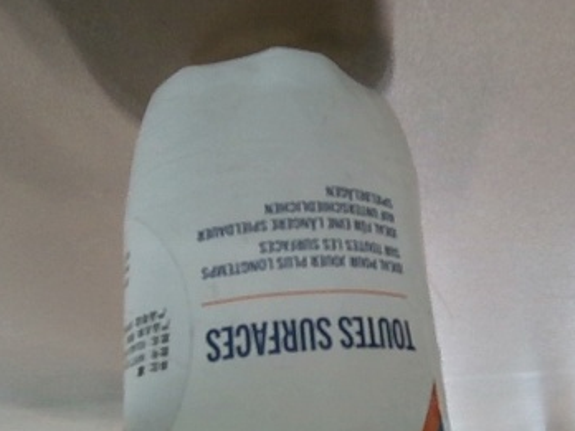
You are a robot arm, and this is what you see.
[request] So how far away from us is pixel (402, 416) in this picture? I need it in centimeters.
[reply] around 10.7 centimeters
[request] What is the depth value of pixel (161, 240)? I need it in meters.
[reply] around 0.124 meters
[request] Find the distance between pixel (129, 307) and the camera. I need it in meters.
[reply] around 0.126 meters
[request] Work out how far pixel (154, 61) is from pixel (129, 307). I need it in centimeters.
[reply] around 6.9 centimeters
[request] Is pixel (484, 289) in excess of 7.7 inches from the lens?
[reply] yes
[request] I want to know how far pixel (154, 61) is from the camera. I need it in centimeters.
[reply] around 16.6 centimeters
